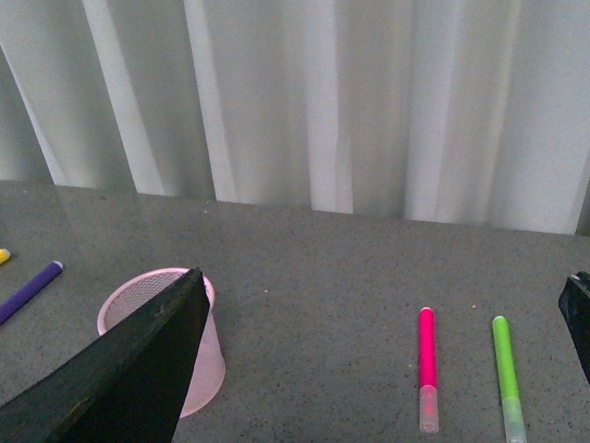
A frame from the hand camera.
TCP correction for the pink pen = Right: 7.5 cm, then down: 27.9 cm.
fingertip approach offset of the green marker = 13.4 cm.
lateral move to align with the green marker = Right: 13.7 cm.
fingers-to-green marker vertical offset, tool frame = Down: 27.8 cm.
the pink pen range from camera = 42.4 cm.
